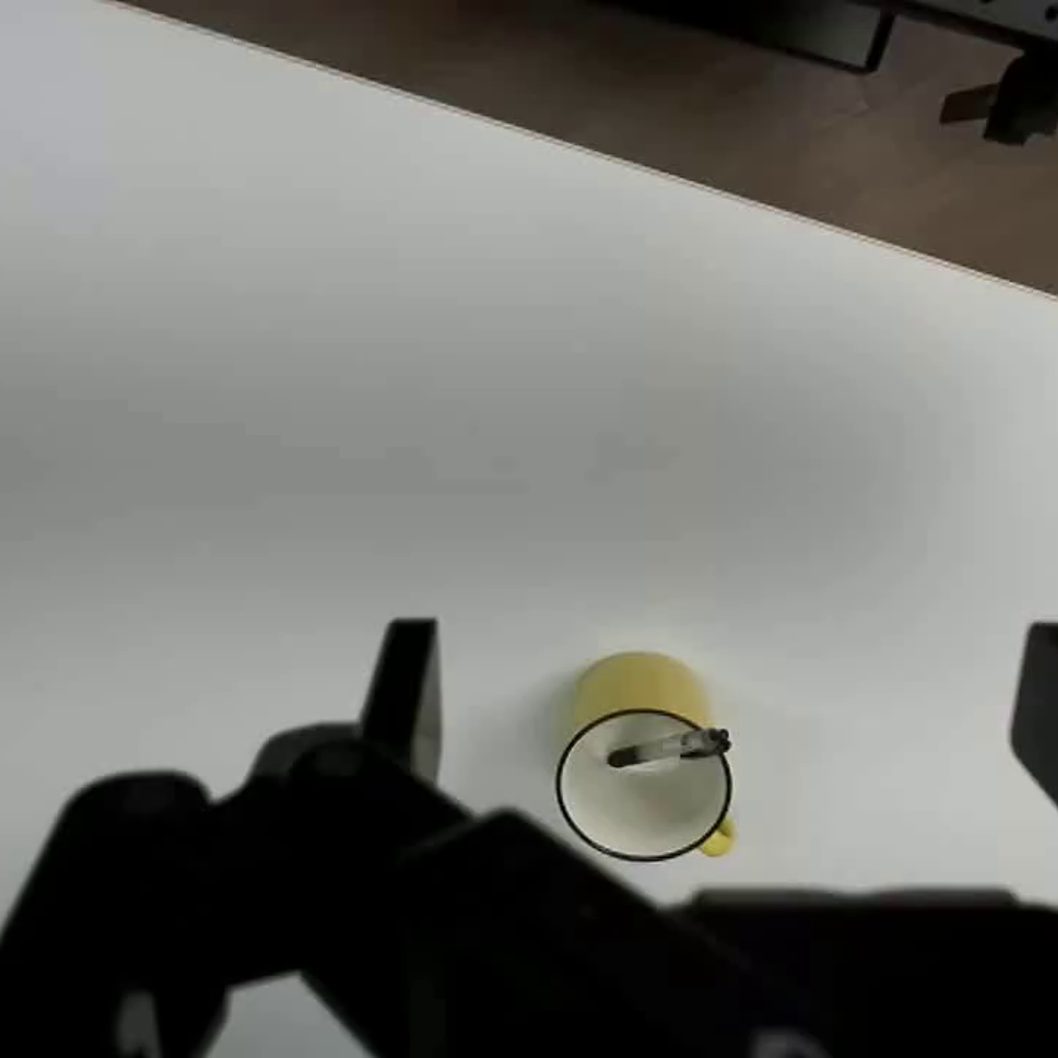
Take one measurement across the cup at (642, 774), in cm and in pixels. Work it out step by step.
Physical size ≈ 11.8 cm
Opposite edges: (639, 652), (645, 859)
Size in the image = √((645 - 639)² + (859 - 652)²) = 207 px
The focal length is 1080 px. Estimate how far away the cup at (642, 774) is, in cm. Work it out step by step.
Depth = focal length · physical size / size in the image = 1080 · 11.8 / 207 = 61.6 cm
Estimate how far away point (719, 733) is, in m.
0.58
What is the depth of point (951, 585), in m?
0.63
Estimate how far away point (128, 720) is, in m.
0.70
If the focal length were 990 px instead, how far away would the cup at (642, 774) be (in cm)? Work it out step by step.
Depth = focal length · physical size / size in the image = 990 · 11.8 / 207 = 56.4 cm
